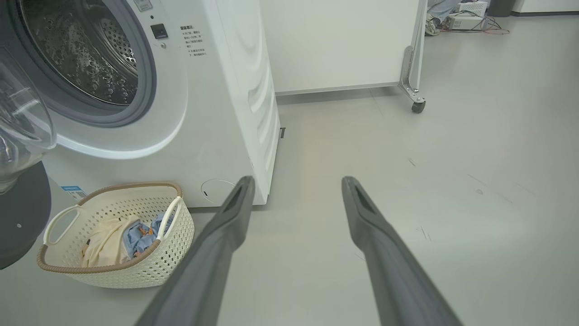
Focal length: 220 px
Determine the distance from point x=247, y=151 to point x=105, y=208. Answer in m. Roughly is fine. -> Roughly 0.43 meters.
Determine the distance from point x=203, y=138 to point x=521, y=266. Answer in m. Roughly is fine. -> Roughly 0.71 meters.
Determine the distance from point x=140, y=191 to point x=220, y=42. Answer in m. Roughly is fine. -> Roughly 0.43 meters.
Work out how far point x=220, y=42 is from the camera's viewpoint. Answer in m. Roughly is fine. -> Roughly 0.36 meters.
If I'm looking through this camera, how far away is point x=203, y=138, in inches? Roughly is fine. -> Roughly 18 inches.
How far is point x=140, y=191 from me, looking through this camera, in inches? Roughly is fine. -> Roughly 22 inches.
